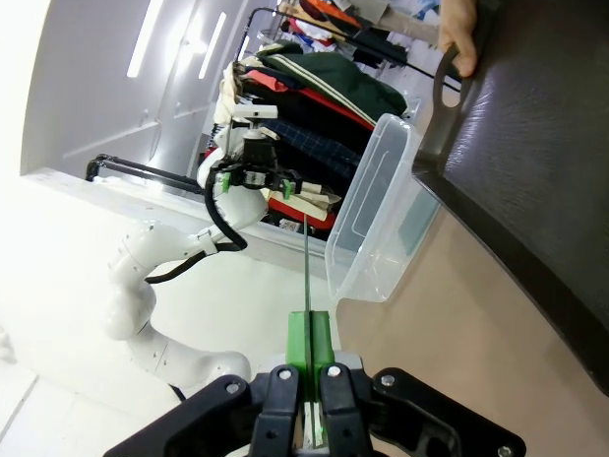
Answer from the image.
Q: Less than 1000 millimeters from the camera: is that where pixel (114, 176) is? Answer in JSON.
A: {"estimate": false}
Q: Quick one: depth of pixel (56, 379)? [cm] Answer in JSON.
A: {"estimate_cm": 226.8}
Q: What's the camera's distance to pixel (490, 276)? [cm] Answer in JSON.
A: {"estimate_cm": 38.1}
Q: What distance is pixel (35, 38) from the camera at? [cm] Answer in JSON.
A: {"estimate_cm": 131.8}
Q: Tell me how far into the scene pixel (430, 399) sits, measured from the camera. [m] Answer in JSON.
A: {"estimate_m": 0.097}
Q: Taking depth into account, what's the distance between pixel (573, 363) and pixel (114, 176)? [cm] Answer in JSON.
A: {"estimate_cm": 239.7}
